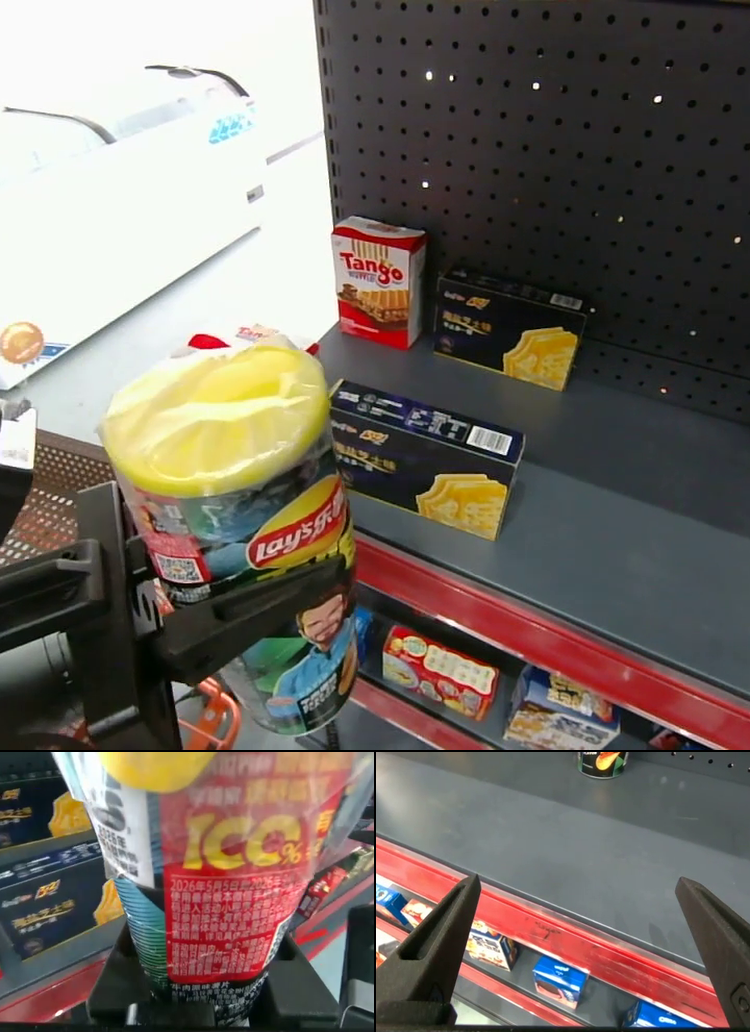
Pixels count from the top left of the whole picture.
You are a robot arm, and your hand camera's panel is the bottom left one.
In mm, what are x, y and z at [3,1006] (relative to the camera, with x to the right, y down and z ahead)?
(-166, 103, 221)

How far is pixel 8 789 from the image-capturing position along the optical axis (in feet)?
1.103

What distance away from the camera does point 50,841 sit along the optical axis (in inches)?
15.92

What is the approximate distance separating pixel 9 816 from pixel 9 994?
0.259 metres

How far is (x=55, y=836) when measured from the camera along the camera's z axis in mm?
416

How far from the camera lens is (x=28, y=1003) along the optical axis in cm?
23.2

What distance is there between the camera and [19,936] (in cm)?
23.0

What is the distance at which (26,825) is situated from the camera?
382mm

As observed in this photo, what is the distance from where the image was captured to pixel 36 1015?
0.793 feet

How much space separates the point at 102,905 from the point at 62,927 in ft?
0.158

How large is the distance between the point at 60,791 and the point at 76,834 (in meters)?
0.074

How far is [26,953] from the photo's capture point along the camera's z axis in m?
0.247

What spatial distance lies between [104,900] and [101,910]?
12mm

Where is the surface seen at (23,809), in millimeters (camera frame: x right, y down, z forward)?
(-242, -122, 368)

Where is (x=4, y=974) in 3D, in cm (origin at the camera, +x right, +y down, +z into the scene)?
(-17.6, 7.9, 23.7)

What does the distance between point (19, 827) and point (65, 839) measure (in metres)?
0.067

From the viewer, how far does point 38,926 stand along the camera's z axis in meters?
0.239

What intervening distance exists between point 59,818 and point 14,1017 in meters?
0.298
